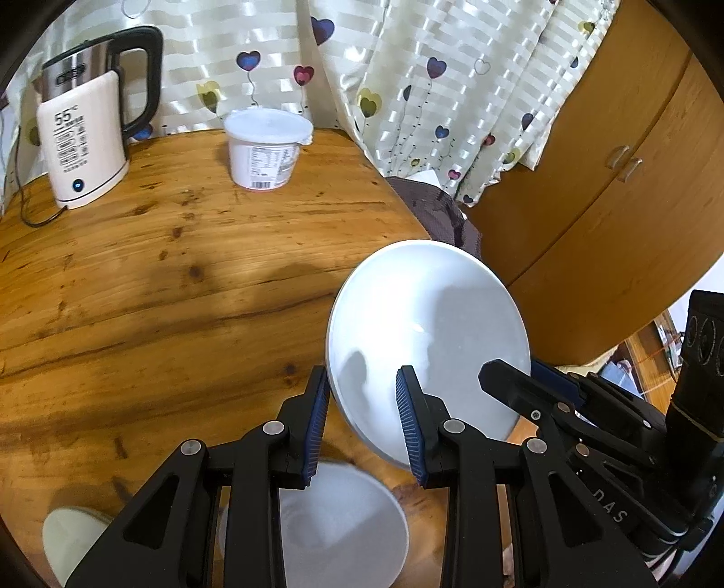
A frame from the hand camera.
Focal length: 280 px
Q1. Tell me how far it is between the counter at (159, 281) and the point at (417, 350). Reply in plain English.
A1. Around 9.8 inches, point to point.

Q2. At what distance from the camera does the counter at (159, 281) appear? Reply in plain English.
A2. About 8.9 inches from the camera.

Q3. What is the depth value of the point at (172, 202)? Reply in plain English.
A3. 11.1 inches, roughly.

